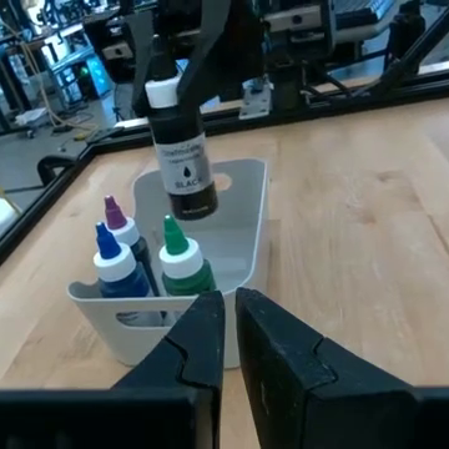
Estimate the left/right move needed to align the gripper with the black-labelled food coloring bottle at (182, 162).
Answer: That's 0.014 metres to the left.
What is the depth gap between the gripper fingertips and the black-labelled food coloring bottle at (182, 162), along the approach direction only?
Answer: 0.166 metres more.
